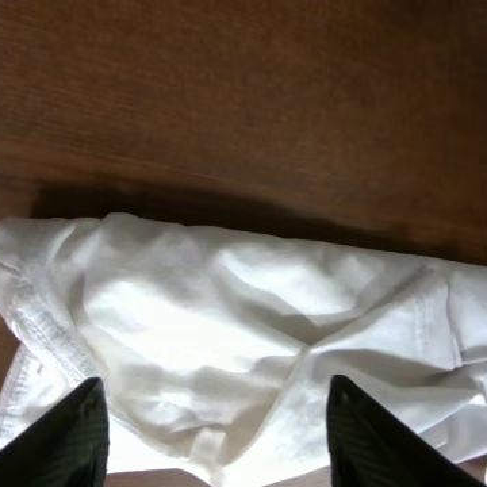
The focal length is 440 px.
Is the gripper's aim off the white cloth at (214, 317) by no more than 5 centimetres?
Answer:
yep
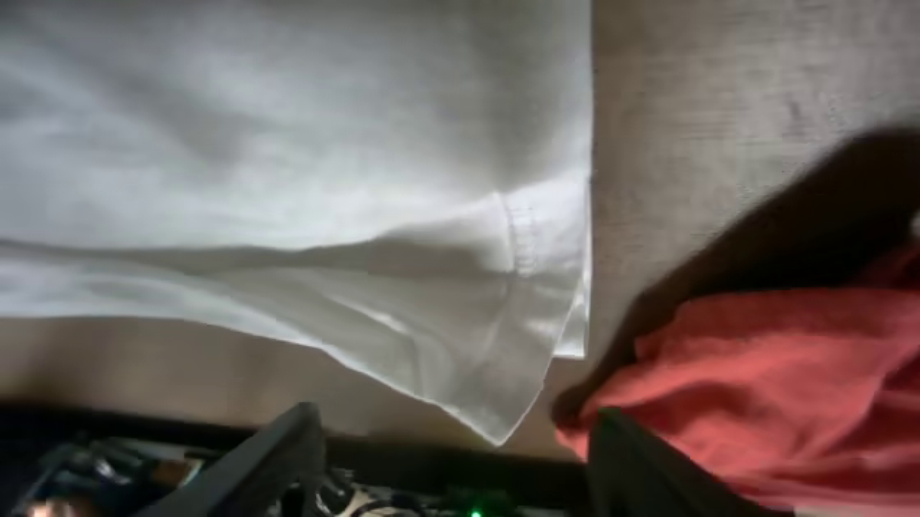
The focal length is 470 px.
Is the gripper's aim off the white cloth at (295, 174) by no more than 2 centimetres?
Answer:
nope
